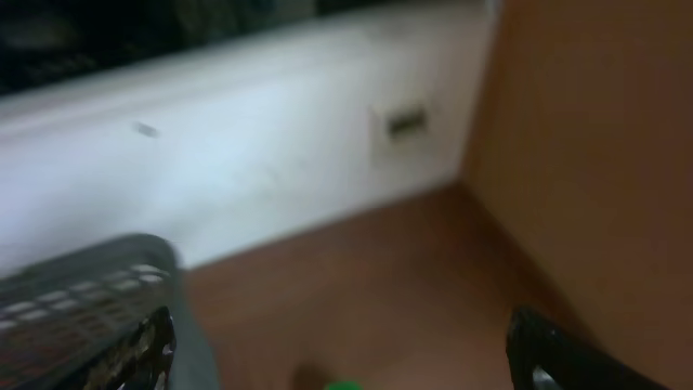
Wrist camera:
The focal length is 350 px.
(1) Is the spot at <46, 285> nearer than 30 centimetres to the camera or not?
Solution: no
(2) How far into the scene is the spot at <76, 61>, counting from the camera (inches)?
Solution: The camera is 17.3 inches from the spot at <76, 61>.
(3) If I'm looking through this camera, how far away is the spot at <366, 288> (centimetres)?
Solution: The camera is 66.5 centimetres from the spot at <366, 288>.
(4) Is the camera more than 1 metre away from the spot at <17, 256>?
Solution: no
